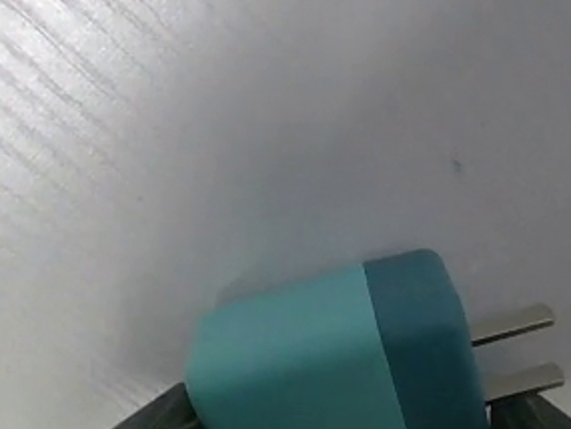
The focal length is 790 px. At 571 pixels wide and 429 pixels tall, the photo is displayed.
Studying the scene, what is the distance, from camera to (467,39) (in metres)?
0.132

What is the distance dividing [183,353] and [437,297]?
53 mm

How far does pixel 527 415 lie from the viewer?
12.1 centimetres

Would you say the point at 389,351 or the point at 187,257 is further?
the point at 187,257

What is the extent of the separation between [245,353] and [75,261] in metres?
0.039

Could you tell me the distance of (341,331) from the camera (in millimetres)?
123

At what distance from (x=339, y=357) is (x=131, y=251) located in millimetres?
45

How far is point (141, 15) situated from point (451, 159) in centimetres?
5.6

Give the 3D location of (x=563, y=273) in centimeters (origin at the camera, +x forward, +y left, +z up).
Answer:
(14.5, -5.3, -1.1)

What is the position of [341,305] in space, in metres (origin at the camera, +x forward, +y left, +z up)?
(0.129, -0.009, -0.015)

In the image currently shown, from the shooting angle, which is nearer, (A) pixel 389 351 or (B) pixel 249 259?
(A) pixel 389 351

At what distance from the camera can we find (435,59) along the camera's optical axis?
0.133 meters

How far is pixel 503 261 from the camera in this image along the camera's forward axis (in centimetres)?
14.4

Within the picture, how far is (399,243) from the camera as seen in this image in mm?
143

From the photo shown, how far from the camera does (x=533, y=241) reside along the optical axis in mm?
143

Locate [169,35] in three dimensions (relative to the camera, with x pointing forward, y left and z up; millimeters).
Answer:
(132, 18, 28)

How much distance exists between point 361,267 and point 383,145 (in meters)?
0.022

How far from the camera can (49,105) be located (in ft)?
0.448

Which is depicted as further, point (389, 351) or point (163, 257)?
point (163, 257)

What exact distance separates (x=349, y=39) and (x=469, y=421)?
0.066 m

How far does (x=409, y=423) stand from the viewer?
0.124 metres
